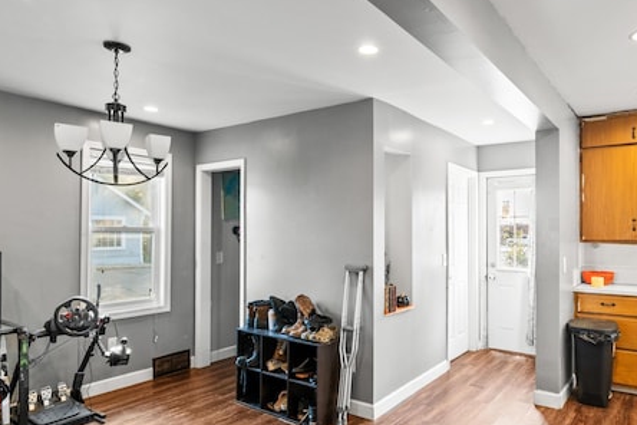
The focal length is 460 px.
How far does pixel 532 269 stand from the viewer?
17.0ft

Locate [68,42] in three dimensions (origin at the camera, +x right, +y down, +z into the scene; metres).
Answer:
(-1.44, -0.98, 2.91)

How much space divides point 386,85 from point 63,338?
3468 millimetres

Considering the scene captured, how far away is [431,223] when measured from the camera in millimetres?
4607

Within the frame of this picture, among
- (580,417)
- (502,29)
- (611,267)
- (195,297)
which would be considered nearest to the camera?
(502,29)

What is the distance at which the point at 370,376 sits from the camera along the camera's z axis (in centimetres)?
361

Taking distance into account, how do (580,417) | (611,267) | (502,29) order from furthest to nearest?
(611,267) → (580,417) → (502,29)

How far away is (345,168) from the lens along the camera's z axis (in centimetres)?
388

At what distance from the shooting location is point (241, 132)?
482 centimetres

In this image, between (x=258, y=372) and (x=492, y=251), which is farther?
(x=492, y=251)

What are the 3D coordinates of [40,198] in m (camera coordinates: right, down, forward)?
(-2.31, -0.10, 4.15)

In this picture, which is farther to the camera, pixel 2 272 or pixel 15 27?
pixel 2 272

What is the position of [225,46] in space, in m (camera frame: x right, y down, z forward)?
(-0.53, -0.97, 2.86)

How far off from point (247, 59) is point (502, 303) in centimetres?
418

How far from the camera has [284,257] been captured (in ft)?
14.1

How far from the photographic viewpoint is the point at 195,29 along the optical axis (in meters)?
2.64

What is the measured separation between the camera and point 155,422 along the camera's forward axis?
144 inches

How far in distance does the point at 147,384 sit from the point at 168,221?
5.34 ft

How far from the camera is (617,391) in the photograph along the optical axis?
387 centimetres

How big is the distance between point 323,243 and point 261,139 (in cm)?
128

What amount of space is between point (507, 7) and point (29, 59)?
2.94 m

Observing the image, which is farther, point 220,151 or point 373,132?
point 220,151

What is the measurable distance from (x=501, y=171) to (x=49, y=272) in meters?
4.79
